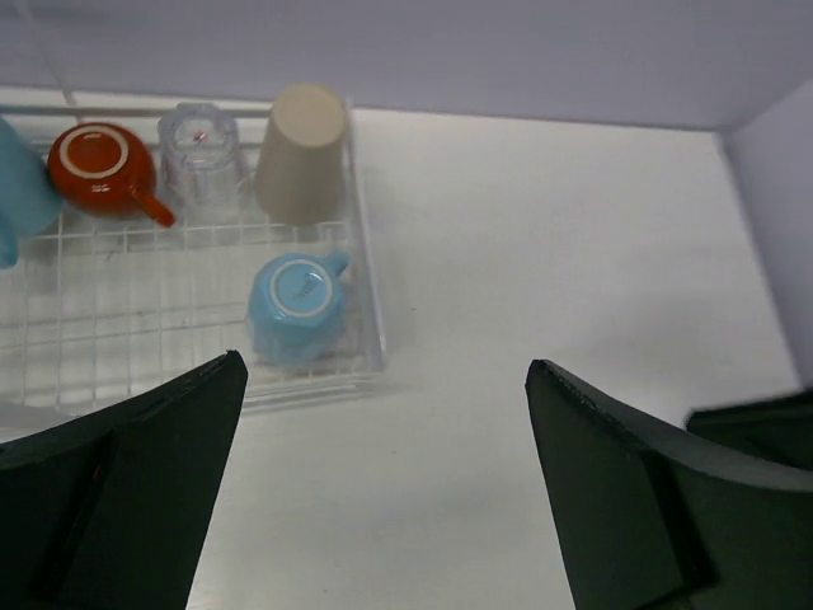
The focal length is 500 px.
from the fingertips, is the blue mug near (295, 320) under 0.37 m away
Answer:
yes
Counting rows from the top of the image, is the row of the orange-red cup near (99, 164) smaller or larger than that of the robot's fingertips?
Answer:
smaller
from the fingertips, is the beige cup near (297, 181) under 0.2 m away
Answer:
no
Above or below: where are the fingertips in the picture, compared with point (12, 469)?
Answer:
above
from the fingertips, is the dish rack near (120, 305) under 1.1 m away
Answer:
yes
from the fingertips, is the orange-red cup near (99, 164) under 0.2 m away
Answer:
no
